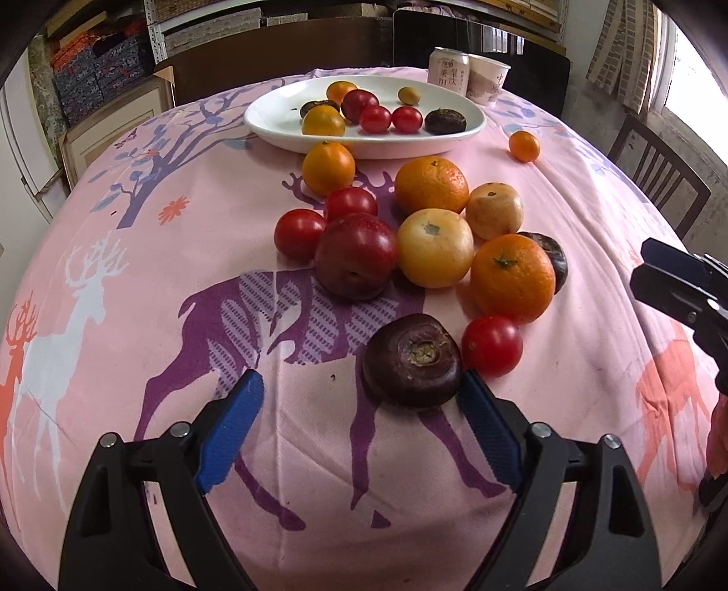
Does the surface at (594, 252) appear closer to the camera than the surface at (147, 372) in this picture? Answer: No.
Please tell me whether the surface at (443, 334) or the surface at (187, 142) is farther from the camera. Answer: Farther: the surface at (187, 142)
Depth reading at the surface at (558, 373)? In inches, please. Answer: It's 4.7 inches away.
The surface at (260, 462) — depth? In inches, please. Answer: The camera is 3.9 inches from the surface at (260, 462).
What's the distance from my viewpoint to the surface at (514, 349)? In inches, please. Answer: Depth: 4.1 inches.
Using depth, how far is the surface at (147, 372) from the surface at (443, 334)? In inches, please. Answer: Around 6.1 inches.
